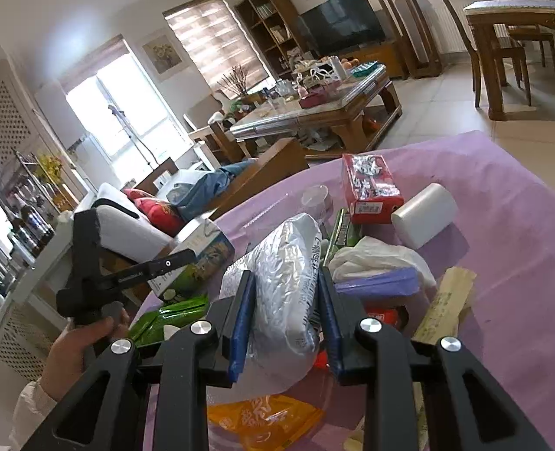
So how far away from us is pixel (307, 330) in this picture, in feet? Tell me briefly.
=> Approximately 0.3 ft.
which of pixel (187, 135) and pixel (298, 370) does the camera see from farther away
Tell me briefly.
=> Pixel (187, 135) is the farther one.
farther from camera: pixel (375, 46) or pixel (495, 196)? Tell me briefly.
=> pixel (375, 46)
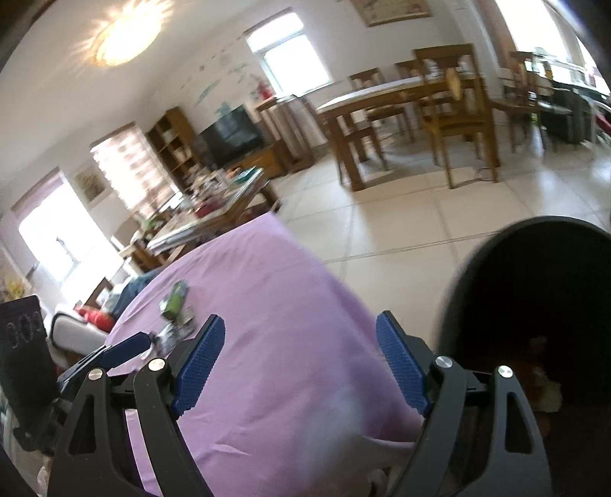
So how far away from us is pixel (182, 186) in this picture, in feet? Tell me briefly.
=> Approximately 13.7 ft.
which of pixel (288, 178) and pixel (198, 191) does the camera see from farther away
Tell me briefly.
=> Pixel (288, 178) is the farther one.
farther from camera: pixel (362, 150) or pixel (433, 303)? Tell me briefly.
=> pixel (362, 150)
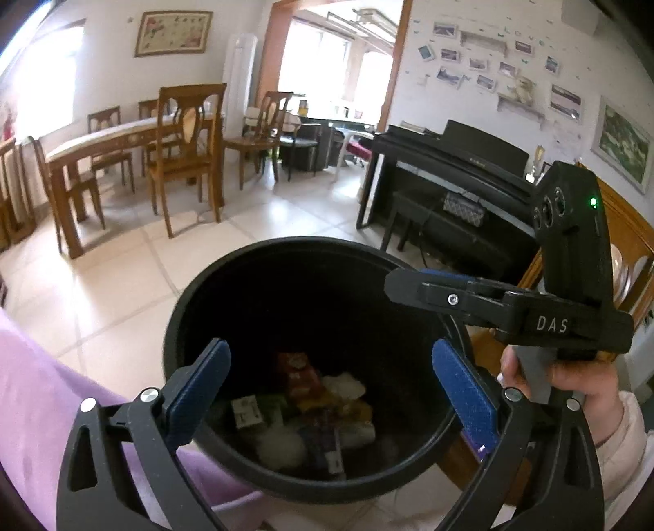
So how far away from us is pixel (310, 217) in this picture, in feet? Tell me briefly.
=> Approximately 6.5 ft.
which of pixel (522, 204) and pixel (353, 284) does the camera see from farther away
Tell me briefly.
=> Pixel (522, 204) is the farther one.
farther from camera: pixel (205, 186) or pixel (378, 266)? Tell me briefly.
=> pixel (205, 186)
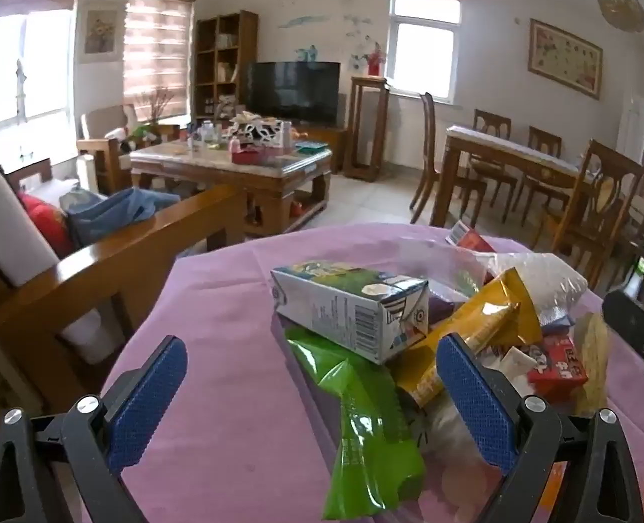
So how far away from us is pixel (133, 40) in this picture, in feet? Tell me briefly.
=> Approximately 8.3 ft.
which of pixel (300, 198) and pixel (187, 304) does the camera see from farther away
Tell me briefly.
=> Pixel (300, 198) is the farther one.
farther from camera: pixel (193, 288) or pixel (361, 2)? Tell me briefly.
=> pixel (361, 2)
